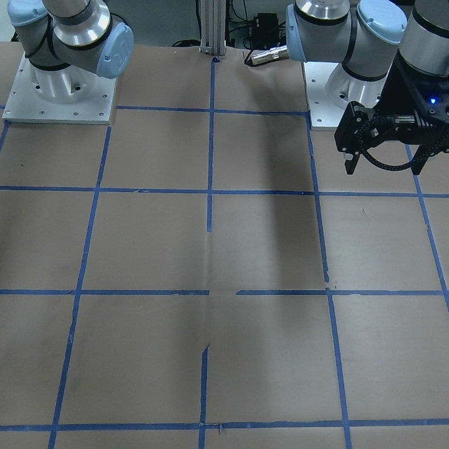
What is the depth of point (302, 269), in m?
0.88
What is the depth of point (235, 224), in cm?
93.2
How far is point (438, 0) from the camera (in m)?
0.39
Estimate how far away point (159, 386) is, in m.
0.76
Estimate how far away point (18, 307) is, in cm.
82.3
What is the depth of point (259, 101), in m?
1.11
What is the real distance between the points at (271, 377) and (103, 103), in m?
0.76
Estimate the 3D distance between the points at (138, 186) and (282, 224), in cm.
32.9
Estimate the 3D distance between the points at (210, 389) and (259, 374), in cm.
9.1
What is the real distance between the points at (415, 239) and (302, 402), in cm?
42.5
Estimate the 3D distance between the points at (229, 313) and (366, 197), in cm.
41.2
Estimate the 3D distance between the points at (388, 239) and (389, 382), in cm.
29.7
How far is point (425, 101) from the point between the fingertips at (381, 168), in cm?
17.7
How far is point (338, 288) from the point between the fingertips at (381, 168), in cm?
33.7
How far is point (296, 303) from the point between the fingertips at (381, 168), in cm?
35.1
